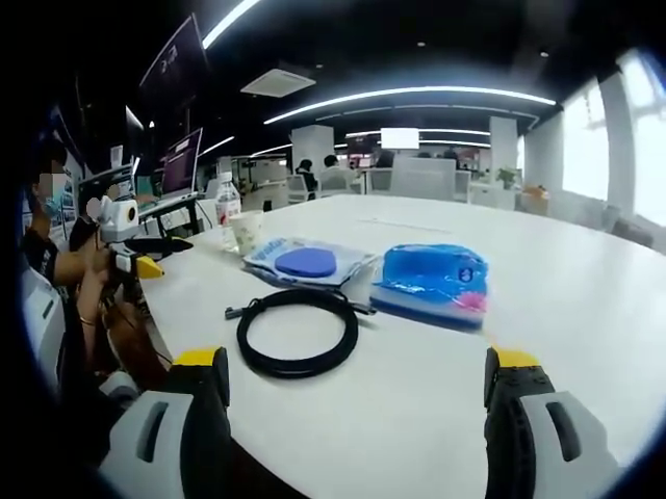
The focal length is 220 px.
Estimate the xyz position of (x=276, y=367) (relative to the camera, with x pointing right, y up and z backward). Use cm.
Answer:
(-6.5, -9.9, -16.3)

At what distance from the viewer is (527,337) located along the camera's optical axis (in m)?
0.172

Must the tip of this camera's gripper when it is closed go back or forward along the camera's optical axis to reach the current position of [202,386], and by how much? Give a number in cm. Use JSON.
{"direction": "back", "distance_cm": 6.9}

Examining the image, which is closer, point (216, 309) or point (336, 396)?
point (336, 396)

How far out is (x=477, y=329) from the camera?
0.202 metres

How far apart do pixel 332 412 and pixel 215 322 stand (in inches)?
7.14

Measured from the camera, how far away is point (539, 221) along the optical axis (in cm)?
67.8

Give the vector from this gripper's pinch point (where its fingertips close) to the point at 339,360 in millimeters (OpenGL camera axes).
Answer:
(-22, -40, -51)

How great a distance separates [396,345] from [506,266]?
283 mm

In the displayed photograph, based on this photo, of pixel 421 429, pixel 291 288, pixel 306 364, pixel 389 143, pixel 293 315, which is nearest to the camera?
pixel 421 429

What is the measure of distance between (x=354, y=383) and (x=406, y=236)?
1.302 ft

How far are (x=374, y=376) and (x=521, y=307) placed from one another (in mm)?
217

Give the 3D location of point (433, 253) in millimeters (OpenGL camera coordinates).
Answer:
(95, 0, -245)

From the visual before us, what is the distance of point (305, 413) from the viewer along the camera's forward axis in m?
0.130

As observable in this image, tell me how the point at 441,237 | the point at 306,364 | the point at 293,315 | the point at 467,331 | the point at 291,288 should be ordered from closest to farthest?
the point at 306,364 < the point at 467,331 < the point at 293,315 < the point at 291,288 < the point at 441,237

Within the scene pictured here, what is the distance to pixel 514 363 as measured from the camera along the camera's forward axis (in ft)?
0.234

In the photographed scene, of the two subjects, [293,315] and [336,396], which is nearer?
[336,396]

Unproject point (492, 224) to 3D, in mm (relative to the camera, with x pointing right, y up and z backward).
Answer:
(463, 95, -613)

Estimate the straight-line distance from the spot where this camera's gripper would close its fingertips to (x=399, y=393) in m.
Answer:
0.063

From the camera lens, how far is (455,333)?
203mm

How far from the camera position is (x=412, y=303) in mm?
232

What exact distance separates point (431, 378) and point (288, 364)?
0.122 m

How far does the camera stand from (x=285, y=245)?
42.2 centimetres

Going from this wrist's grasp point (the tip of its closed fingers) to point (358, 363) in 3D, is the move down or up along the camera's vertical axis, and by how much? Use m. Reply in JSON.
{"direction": "down", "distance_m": 0.043}

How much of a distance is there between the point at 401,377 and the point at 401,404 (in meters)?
0.028

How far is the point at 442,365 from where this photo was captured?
165 millimetres

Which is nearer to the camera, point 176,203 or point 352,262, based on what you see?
point 352,262
